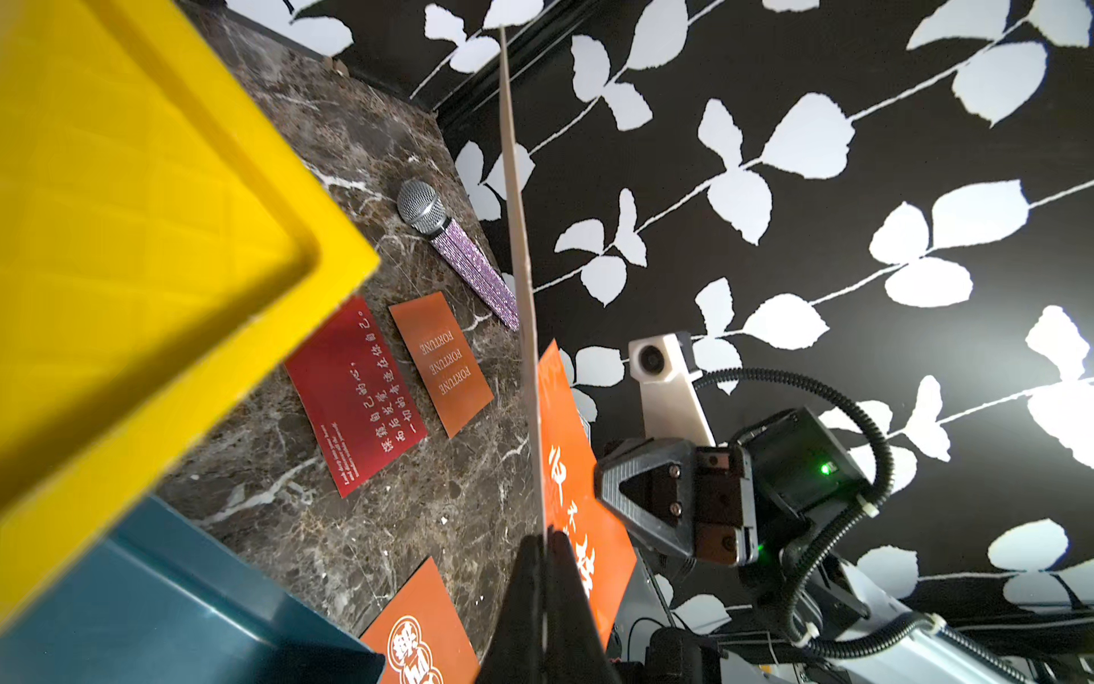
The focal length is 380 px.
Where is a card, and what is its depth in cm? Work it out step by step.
Position in the image: (343, 369)
Opposite edges: (307, 415), (399, 373)
Apparent span = √((399 − 307)² + (415 − 373)²) = 101 px
Physical span ≈ 8.8 cm
Distance = focal length × physical span / apparent span = 380 × 8.8 / 101 = 33.1 cm
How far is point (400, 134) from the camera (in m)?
0.527
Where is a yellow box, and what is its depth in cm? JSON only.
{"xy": [180, 250], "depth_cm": 5.3}
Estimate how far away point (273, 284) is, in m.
0.063
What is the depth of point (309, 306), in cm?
6.3
